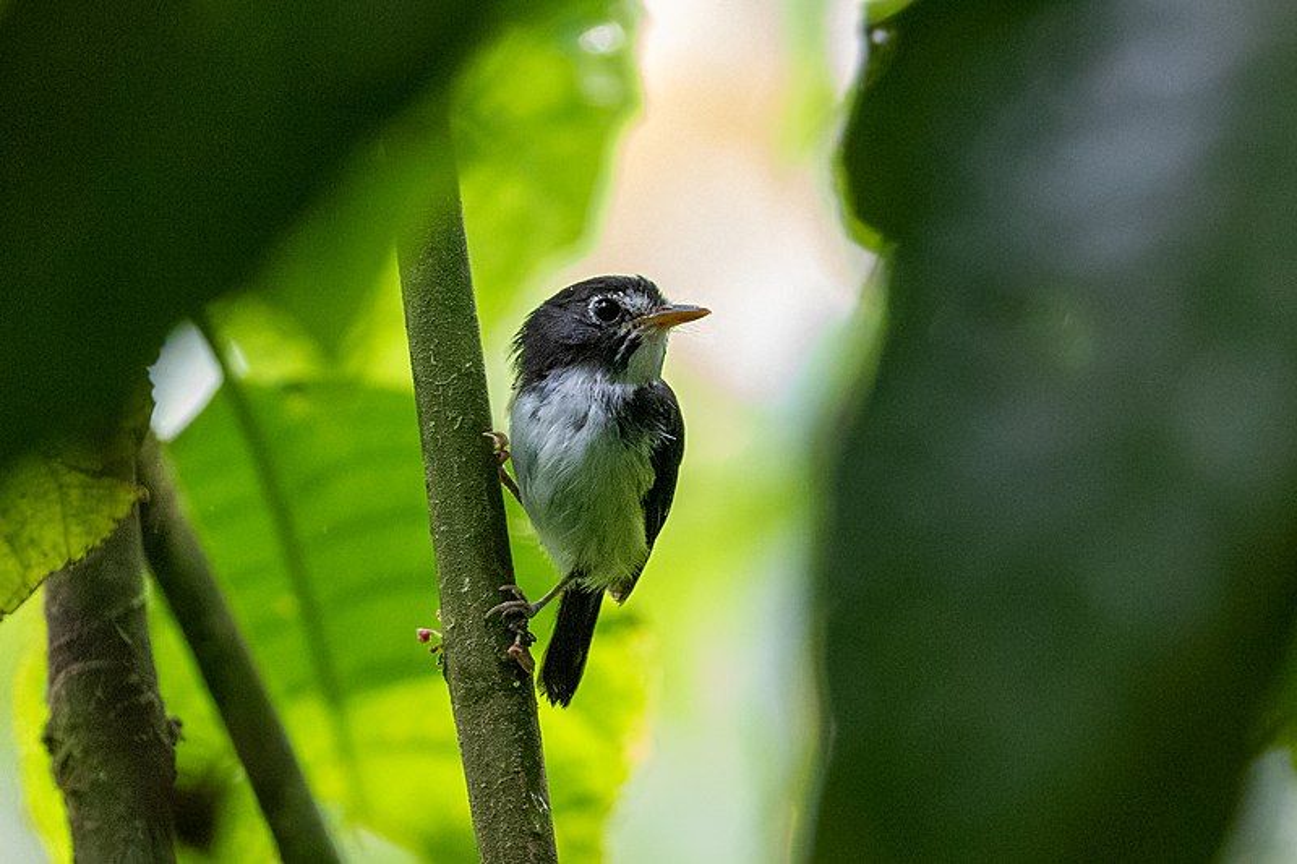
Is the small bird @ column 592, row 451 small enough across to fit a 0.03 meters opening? No
